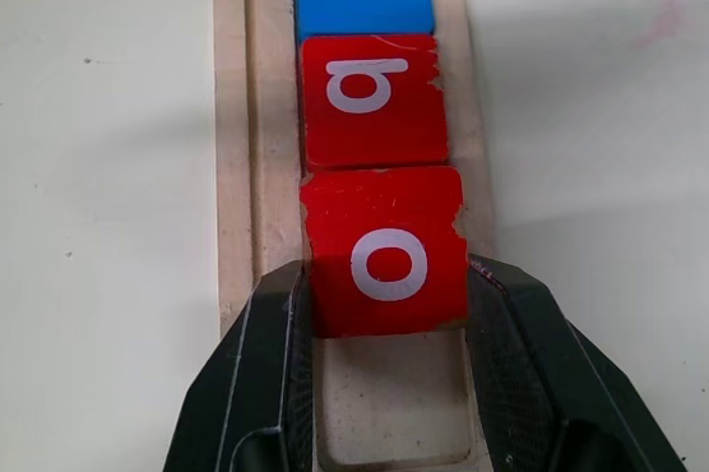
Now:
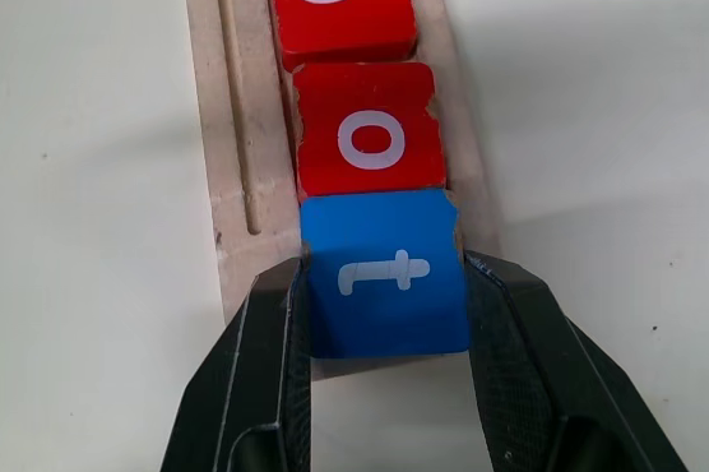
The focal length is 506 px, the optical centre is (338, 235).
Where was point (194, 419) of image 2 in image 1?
on the gripper
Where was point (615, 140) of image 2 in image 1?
[652, 240]
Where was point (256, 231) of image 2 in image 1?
moved
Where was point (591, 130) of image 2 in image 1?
[628, 228]
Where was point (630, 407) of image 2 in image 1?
on the gripper
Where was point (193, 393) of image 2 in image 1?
on the gripper
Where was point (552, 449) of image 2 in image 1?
on the gripper
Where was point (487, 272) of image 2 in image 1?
on the gripper
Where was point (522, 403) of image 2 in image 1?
on the gripper
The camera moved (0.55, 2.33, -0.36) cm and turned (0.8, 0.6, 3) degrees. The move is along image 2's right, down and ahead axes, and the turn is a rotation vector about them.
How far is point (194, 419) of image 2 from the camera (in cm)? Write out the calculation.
In image 1: it moves with the camera, so can't triangulate
Depth ≈ 6.1 cm
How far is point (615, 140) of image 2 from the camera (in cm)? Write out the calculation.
In image 1: (652, 240)
Lens distortion: small
Without the rotation = (652, 240) rotated by (-0.8, -0.6, -3) degrees = (645, 231)
Disparity in y = 231 - 140 = 91 px
Pixels from centre = 231 - 235 = -4 px
Depth = (focal length × move down - pixels from centre × move ahead) / disparity = (506 × 2.33 - (-4) × (-0.36)) / 91 = (1178.98 - 1.44) / 91 = 1177.54 / 91 = 12.9 cm
